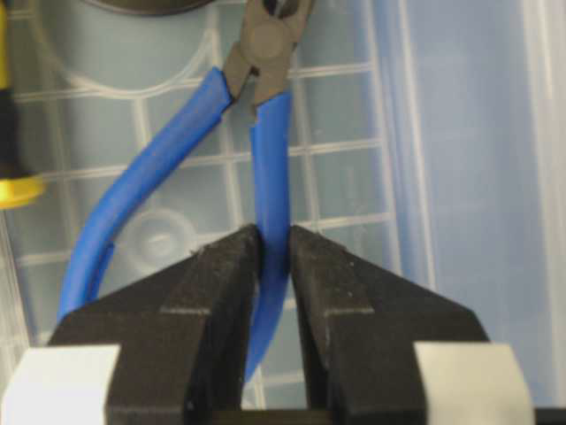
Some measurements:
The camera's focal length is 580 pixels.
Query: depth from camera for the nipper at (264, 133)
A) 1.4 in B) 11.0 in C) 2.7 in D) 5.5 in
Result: D
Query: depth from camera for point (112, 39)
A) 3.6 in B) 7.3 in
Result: B
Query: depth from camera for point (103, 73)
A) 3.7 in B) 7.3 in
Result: B
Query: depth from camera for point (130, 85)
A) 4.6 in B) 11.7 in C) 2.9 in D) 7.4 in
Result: D
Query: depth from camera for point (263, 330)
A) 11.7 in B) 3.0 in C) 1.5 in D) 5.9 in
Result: D
